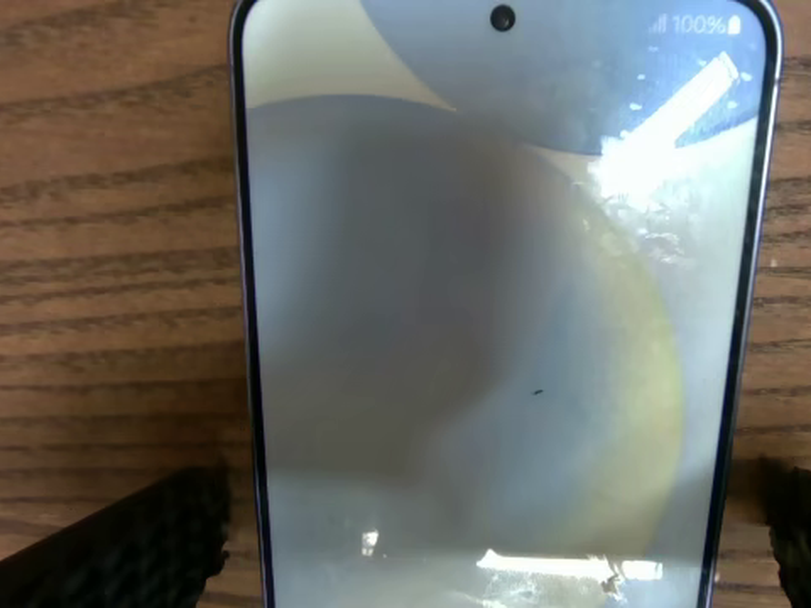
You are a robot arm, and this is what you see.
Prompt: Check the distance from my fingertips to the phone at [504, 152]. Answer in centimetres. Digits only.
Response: 5.8

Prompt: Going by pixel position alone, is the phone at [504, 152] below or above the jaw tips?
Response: above

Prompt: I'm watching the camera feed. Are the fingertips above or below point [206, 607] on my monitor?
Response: above

